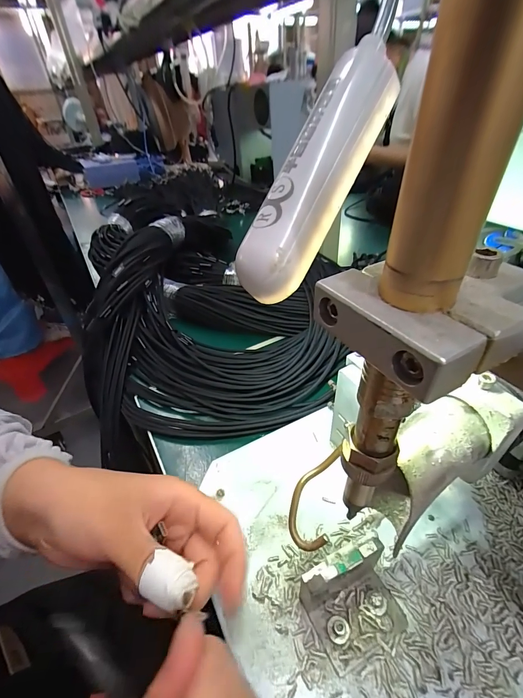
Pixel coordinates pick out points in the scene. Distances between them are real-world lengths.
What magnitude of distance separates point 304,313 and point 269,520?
0.256 m

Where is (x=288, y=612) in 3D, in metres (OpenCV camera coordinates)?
(0.016, 0.158, 0.194)

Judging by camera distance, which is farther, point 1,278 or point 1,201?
point 1,278

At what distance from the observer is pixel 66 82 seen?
2.034 metres

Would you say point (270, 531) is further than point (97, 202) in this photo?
No

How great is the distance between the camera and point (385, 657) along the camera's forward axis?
177 mm

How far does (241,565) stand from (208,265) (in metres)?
0.417

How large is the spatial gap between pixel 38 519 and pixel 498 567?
0.919ft

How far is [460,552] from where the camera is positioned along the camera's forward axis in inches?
8.48

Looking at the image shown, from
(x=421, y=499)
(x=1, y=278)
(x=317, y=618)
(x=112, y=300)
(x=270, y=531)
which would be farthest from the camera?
(x=1, y=278)

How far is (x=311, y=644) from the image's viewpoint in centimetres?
18.2

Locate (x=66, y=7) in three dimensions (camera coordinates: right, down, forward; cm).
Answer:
(-93.6, -164.1, 155.6)

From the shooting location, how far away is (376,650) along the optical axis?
0.179 meters

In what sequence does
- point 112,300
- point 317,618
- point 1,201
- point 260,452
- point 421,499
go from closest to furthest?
point 421,499
point 317,618
point 260,452
point 112,300
point 1,201

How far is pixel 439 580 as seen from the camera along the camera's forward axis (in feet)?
0.666

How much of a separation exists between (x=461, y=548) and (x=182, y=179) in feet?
3.693

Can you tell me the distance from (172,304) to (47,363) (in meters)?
1.262

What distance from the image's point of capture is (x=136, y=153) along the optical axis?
4.506 ft

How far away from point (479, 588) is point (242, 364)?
0.267 metres

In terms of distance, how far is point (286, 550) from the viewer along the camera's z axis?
0.723ft

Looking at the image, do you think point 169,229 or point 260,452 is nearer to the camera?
point 260,452

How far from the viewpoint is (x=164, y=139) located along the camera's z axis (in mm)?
1239

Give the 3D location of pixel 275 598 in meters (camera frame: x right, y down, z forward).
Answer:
(0.009, 0.153, 0.200)
